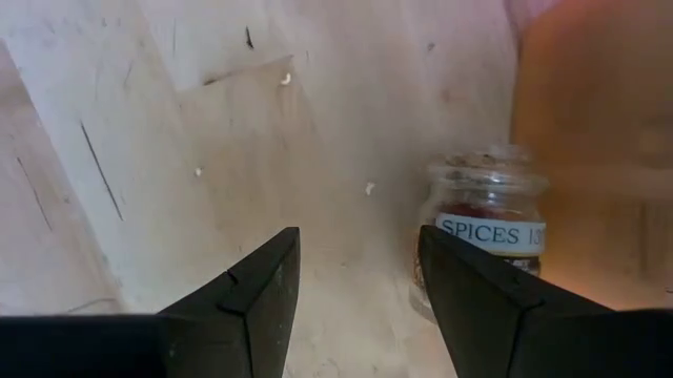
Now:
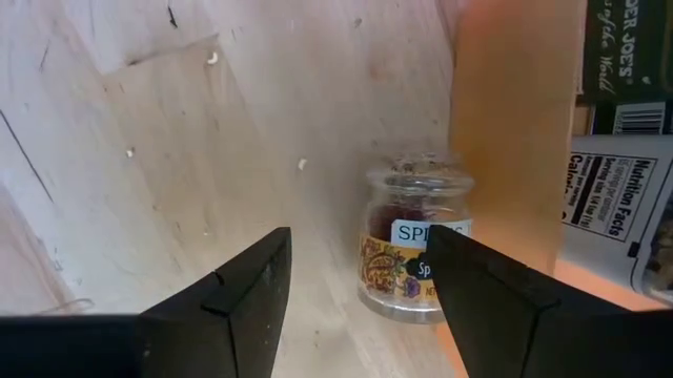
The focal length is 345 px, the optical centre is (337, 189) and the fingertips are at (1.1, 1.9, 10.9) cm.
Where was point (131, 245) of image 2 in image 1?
[192, 264]
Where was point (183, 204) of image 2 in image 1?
[246, 223]
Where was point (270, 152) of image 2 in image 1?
[337, 174]
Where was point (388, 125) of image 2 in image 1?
[458, 149]
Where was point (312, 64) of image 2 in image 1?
[384, 87]
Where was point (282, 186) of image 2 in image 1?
[347, 208]
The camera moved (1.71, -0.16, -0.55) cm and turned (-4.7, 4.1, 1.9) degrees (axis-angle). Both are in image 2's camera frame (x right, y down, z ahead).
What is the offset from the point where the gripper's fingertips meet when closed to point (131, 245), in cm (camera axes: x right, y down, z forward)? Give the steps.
Match in image 1: (192, 264)
Lens distortion: small
With the camera's turn undone = (192, 264) rotated by (4.7, -4.1, -1.9) degrees = (167, 242)
Parallax in x = 167 − 131 = 36 px
Pixels from centre = 167 − 337 = -170 px
Depth = (focal length × move right − pixels from centre × move ahead) / parallax = (345 × 1.71 − (-170) × (-0.55)) / 36 = (589.95 − 93.5) / 36 = 496.45 / 36 = 13.8 cm
Right of the camera ≈ -8.4 cm
Down from the camera ≈ 2.3 cm
Offset = (right, down, depth) − fingertips = (-8.4, 2.3, 13.8) − (1.1, 1.9, 10.9) = (-9.5, 0.4, 2.9) cm
Is that point where the fingertips would close? no
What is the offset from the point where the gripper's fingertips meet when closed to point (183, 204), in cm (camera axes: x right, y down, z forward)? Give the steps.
Match in image 1: (246, 223)
Lens distortion: small
With the camera's turn undone = (246, 223) rotated by (4.7, -4.1, -1.9) degrees = (220, 198)
Parallax in x = 220 − 183 = 37 px
Pixels from centre = 220 − 337 = -117 px
Depth = (focal length × move right − pixels from centre × move ahead) / parallax = (345 × 1.71 − (-117) × (-0.55)) / 37 = (589.95 − 64.35) / 37 = 525.6 / 37 = 14.2 cm
Right of the camera = (x − centre x) × depth / focal length = (183 − 337) × 14.2 / 345 = -6.3 cm
Down from the camera = (y − centre y) × depth / focal length = (204 − 189) × 14.2 / 345 = 0.6 cm
Offset = (right, down, depth) − fingertips = (-6.3, 0.6, 14.2) − (1.1, 1.9, 10.9) = (-7.4, -1.3, 3.3) cm
Is that point where the fingertips would close? no
